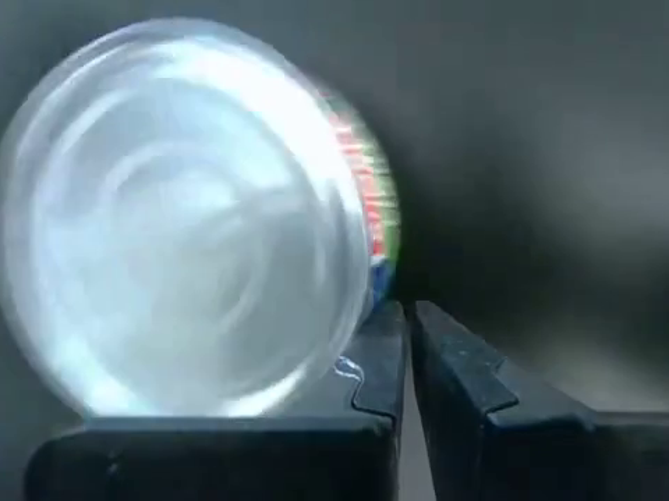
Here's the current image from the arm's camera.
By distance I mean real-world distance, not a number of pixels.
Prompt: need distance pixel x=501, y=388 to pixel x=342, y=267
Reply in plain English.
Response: I'd say 45 mm.

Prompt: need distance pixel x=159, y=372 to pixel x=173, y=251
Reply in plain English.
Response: I'd say 29 mm.

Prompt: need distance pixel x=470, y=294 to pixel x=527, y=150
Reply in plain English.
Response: I'd say 37 mm.

